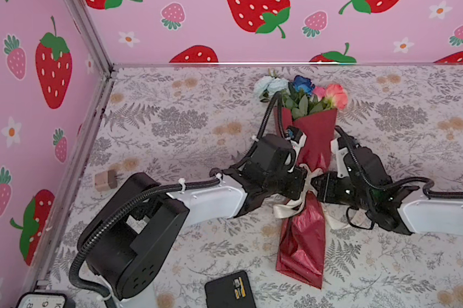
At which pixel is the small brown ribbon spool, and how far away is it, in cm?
(110, 176), 98.8 cm
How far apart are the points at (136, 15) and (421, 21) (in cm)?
81.6
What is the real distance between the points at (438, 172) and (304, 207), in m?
0.375
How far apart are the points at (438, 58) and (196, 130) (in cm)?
78.8
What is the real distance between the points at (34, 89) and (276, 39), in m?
0.645
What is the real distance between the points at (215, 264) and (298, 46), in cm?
67.0
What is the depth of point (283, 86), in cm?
110.3
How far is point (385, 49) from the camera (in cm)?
124.4
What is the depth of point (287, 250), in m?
0.846
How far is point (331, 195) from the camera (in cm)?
83.0
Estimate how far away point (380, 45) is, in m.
1.236
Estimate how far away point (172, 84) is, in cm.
120.1
